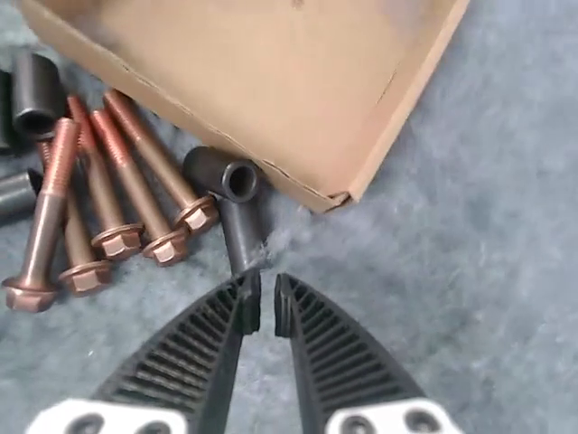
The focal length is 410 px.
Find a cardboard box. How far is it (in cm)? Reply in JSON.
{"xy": [303, 86], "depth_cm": 20.4}
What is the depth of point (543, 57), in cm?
23.9
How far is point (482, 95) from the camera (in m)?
0.225
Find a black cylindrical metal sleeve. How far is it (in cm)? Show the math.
Position in the image: (39, 99)
Edges: (39, 55), (39, 140)
Size in pixels = 140 - 55 = 85 px
Real size ≈ 3.8 cm
Depth = focal length · real size / size in pixels = 410 · 3.8 / 85 = 18.3 cm
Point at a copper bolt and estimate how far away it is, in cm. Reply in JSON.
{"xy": [200, 214], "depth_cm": 17.0}
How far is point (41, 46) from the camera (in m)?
0.193
